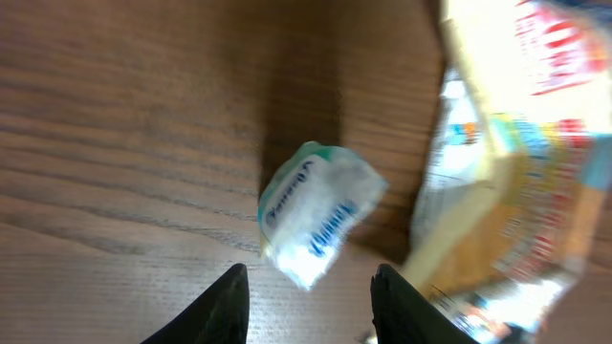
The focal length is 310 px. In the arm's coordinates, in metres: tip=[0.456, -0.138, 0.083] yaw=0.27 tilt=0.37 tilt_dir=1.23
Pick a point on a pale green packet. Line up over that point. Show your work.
Pale green packet: pixel (323, 191)
Going straight down, the gripper lands at: (290, 248)
Error right in the image ≈ 0.012 m
Error up in the image ≈ 0.022 m
Image right, in the arm's axes = (cos(yaw), sin(yaw)) = (cos(0.27), sin(0.27)) = (0.964, 0.267)
Image up, in the arm's axes = (-sin(yaw), cos(yaw)) = (-0.267, 0.964)
Move = error right × image right + error up × image up = 0.012 × (0.964, 0.267) + 0.022 × (-0.267, 0.964) = (0.006, 0.024) m
Target = tip + move = (0.456, -0.138) + (0.006, 0.024) = (0.462, -0.114) m
Distance to move = √(0.006² + 0.024²) = 0.025 m
Already lined up (within 0.02 m)? 0.025 ≥ 0.02, so no
